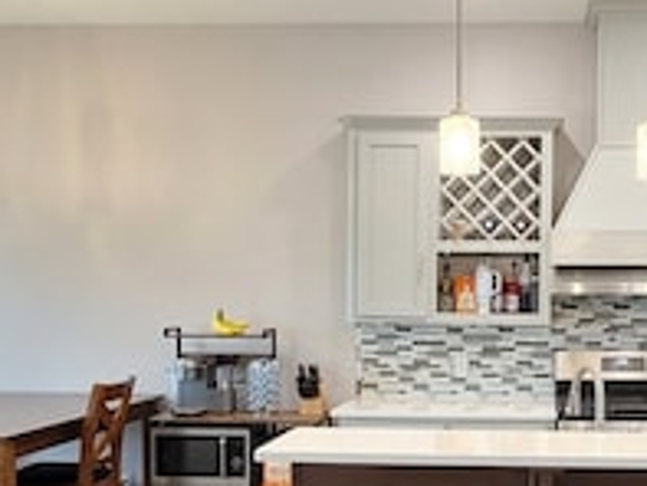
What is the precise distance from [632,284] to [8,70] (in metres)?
3.65

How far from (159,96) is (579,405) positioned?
114 inches

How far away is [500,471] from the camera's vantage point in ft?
7.49

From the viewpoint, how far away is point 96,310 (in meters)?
5.47

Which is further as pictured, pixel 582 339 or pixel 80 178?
pixel 80 178

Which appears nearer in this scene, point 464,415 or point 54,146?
point 464,415

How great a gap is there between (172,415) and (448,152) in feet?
9.59

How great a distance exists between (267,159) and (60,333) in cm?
154

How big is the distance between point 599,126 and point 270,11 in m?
1.82

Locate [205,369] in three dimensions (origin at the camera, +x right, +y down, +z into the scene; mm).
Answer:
(-581, 681, 4953)

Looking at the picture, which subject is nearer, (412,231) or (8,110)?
(412,231)

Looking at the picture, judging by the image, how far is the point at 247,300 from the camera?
17.2 ft

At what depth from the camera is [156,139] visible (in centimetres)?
544

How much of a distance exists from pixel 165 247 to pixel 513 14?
2310mm

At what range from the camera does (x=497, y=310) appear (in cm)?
458

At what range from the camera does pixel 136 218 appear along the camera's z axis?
5452 millimetres

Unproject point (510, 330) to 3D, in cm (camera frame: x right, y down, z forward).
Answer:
(103, 47, 480)

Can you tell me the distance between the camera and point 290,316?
5.17m

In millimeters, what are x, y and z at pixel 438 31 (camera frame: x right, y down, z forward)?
(659, -1141, 5035)

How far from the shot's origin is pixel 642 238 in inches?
164

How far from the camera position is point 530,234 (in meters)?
4.53
